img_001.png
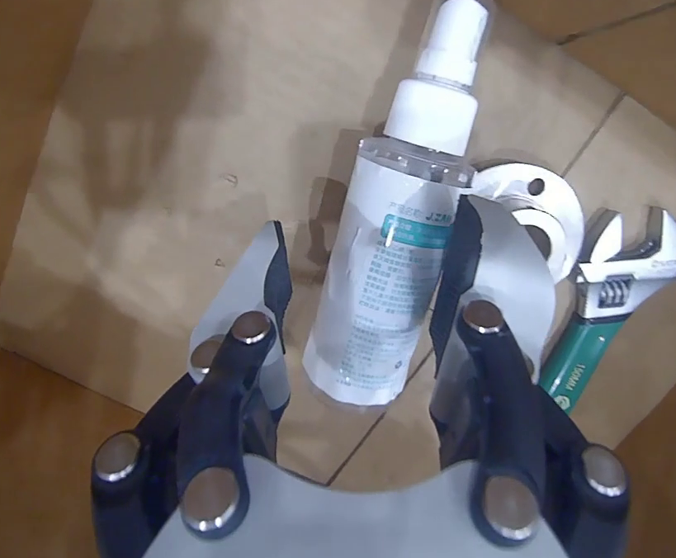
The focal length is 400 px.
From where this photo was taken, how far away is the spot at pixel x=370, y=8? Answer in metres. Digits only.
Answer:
0.123
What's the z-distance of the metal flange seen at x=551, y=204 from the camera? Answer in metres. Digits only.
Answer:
0.136
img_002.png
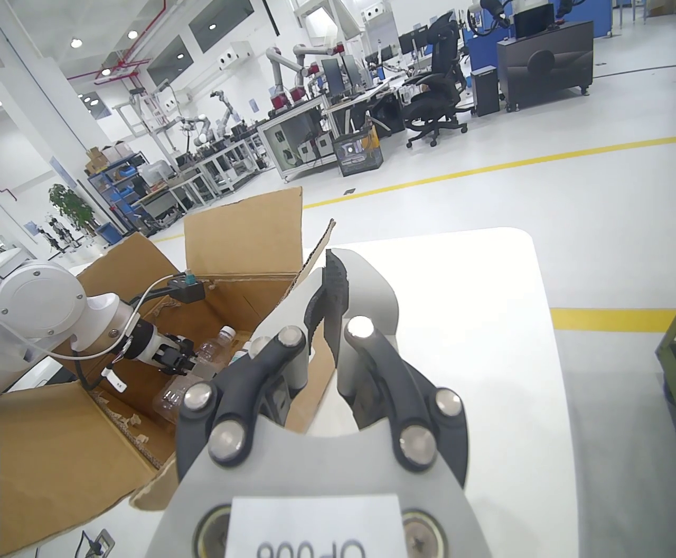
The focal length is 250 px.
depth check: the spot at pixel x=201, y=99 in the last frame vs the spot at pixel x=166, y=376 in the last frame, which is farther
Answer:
spot at pixel x=201, y=99 in the last frame
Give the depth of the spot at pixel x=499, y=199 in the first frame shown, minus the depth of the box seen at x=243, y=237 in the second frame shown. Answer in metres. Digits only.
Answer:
-0.239
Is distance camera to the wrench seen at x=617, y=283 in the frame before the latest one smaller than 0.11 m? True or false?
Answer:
False.
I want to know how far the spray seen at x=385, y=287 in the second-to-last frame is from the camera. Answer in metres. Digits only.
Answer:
0.126
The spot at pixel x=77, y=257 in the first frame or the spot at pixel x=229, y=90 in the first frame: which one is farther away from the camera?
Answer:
spot at pixel x=77, y=257 in the first frame
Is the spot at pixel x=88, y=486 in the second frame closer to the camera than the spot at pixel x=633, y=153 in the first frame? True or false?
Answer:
False.
